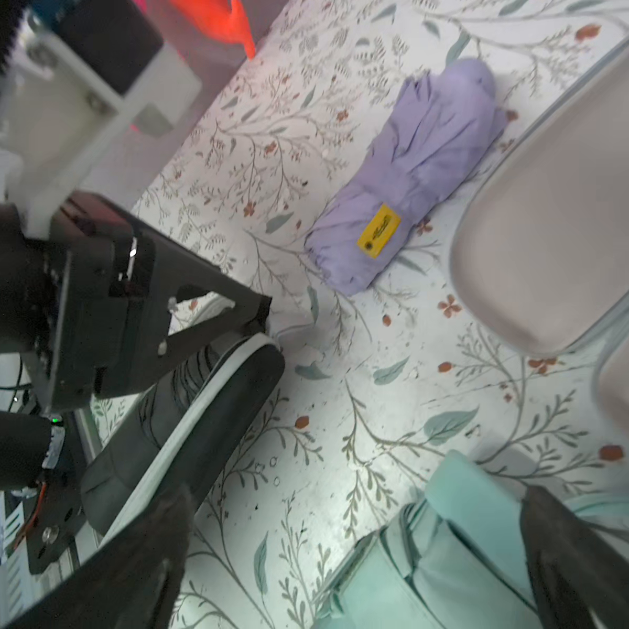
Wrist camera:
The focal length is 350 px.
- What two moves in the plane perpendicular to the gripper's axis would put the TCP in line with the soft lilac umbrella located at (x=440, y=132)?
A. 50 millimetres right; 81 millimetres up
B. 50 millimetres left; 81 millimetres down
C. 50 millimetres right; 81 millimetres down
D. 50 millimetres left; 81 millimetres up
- A. 50 millimetres right; 81 millimetres up
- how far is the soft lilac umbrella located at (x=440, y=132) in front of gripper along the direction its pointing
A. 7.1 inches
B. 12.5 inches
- A. 7.1 inches
